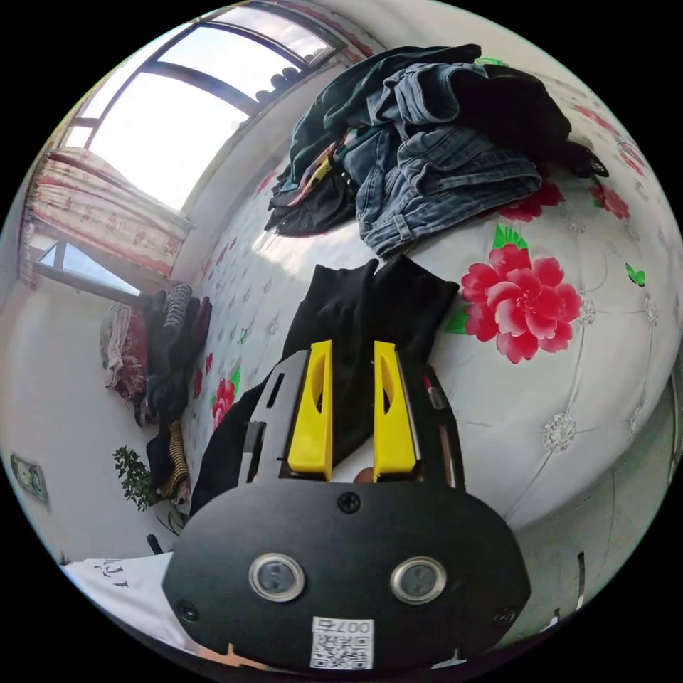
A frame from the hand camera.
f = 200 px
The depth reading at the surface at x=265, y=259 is 57.8 cm.
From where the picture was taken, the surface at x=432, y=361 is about 21.2 cm away.
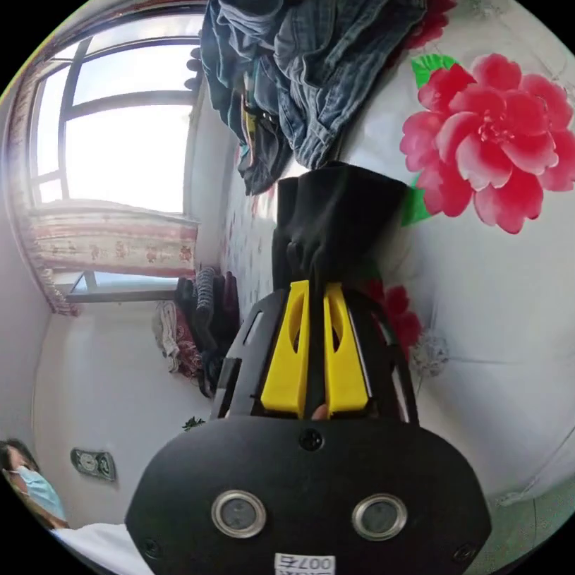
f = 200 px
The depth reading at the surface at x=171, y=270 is 177.1 cm.
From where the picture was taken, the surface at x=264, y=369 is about 7.2 cm away.
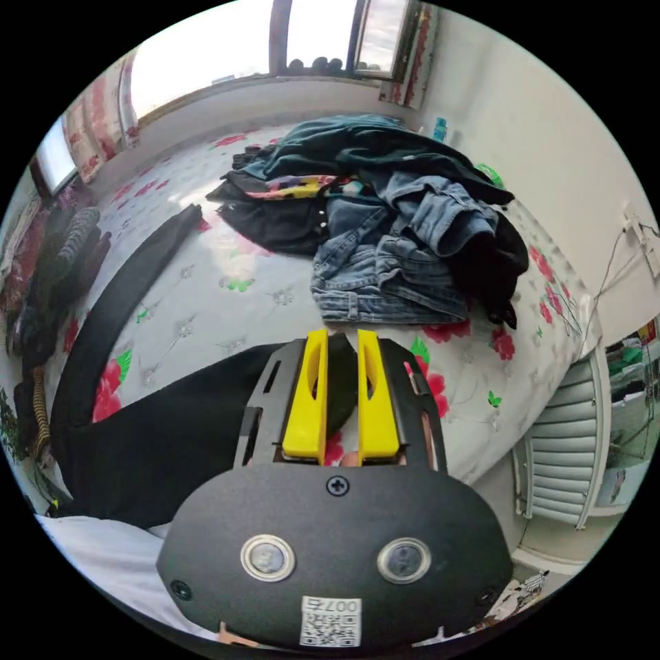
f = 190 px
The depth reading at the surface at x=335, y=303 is 32.3 cm.
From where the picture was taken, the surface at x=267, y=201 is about 40.8 cm away.
